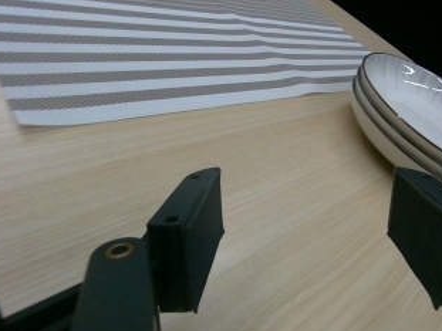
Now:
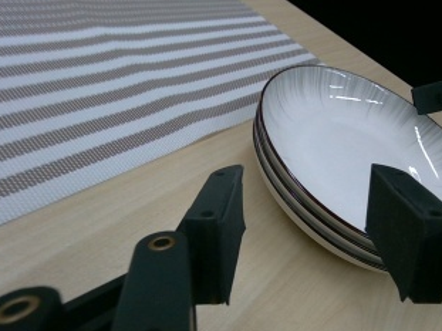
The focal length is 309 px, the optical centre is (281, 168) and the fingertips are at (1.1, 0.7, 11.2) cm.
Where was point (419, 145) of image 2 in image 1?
out of view
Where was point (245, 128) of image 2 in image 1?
[338, 95]
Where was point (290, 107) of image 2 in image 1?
[376, 81]
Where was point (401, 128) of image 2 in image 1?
out of view
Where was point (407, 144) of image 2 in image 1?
out of view
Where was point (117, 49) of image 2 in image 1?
[245, 29]
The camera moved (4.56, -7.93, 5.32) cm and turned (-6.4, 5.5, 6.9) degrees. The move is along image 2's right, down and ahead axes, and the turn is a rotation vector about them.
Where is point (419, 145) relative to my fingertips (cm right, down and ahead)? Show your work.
Match in image 1: out of view, so can't triangulate
Estimated depth ≈ 27.3 cm
Right of the camera = (x − centre x) × depth / focal length = (419 − 281) × 27.3 / 309 = 12.2 cm
Down from the camera = (y − centre y) × depth / focal length = (145 − 168) × 27.3 / 309 = -2.0 cm
From the fingertips = (right, down, depth) − fingertips = (12.2, -2.0, 27.3) − (1.1, 0.7, 11.2) = (11.1, -2.7, 16.1) cm
Is that point where the fingertips would close? no
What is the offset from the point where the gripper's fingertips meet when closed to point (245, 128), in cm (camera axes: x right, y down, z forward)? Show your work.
Match in image 1: (338, 95)
Lens distortion: small
With the camera's turn undone = (338, 95) rotated by (6.4, -5.5, -6.9) degrees = (298, 54)
Parallax in y = 54 − 128 = -74 px
Pixels from centre = 54 − 168 = -114 px
Depth = (focal length × move down − pixels from centre × move ahead) / parallax = (309 × (-7.93) − (-114) × 5.32) / (-74) = (-2450.37 − (-606.48)) / (-74) = -1843.89 / (-74) = 24.9 cm
Right of the camera = (x − centre x) × depth / focal length = (245 − 281) × 24.9 / 309 = -2.9 cm
Down from the camera = (y − centre y) × depth / focal length = (128 − 168) × 24.9 / 309 = -3.2 cm
From the fingertips = (right, down, depth) − fingertips = (-2.9, -3.2, 24.9) − (1.1, 0.7, 11.2) = (-4.0, -3.9, 13.7) cm
Is that point where the fingertips would close? no
